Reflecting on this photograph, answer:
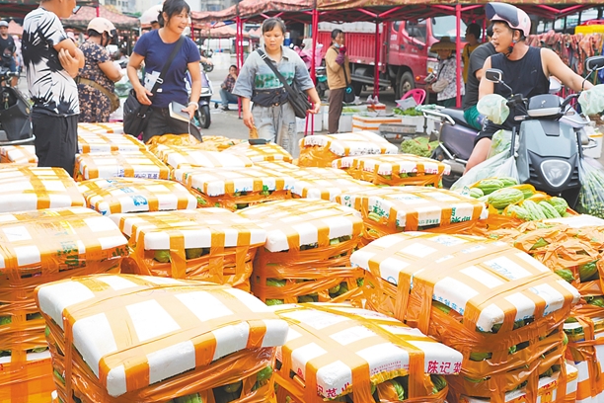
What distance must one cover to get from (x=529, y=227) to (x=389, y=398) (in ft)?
5.38

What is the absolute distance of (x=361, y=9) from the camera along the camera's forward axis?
11881mm

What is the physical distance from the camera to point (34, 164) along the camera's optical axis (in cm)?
470

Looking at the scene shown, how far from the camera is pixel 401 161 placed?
4446 millimetres

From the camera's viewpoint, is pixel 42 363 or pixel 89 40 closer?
pixel 42 363

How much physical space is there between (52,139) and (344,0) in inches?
292

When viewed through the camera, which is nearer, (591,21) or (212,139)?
(212,139)

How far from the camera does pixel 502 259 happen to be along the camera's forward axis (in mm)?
2612

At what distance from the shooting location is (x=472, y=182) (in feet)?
16.6

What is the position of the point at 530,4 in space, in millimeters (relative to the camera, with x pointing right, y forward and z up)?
(3419, 9819, 2948)

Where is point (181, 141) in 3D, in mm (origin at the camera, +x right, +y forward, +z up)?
(-995, 5298, 491)

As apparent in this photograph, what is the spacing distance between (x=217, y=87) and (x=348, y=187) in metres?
25.4

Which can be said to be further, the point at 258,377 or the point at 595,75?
the point at 595,75

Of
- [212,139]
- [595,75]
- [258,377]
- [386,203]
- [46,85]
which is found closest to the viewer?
[258,377]

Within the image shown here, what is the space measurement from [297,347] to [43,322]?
1166 mm

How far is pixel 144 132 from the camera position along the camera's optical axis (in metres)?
5.90

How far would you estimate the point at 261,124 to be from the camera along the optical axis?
258 inches

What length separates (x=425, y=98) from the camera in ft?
54.8

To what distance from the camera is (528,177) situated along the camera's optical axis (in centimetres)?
470

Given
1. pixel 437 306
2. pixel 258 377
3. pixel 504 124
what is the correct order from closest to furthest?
pixel 258 377 → pixel 437 306 → pixel 504 124

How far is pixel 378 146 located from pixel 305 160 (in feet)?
2.42

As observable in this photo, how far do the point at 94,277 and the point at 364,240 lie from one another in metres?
1.61

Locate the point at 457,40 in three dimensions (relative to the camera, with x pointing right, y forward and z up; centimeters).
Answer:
(235, 990, 243)
